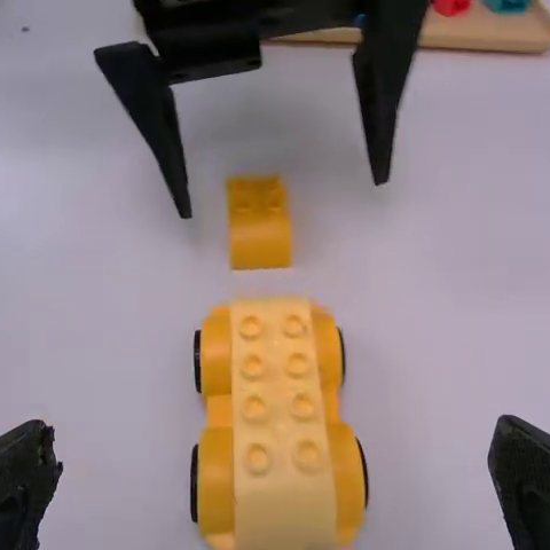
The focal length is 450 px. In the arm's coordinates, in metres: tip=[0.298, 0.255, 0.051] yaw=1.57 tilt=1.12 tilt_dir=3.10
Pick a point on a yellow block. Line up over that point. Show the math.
Yellow block: pixel (257, 199)
Going straight down, the gripper lands at: (261, 502)
Error right in the image ≈ -0.002 m
Error up in the image ≈ 0.147 m
Image right, in the arm's axes = (cos(yaw), sin(yaw)) = (cos(1.57), sin(1.57)) = (0.001, 1.000)
Image up, in the arm's axes = (-sin(yaw), cos(yaw)) = (-1.000, 0.001)
Move = error right × image right + error up × image up = -0.002 × (0.001, 1.000) + 0.147 × (-1.000, 0.001) = (-0.147, -0.002) m
Target = tip + move = (0.298, 0.255) + (-0.147, -0.002) = (0.151, 0.253) m
Distance to move = √((-0.147)² + (-0.002)²) = 0.147 m
Already lined up (within 0.02 m)? 0.147 ≥ 0.02, so no
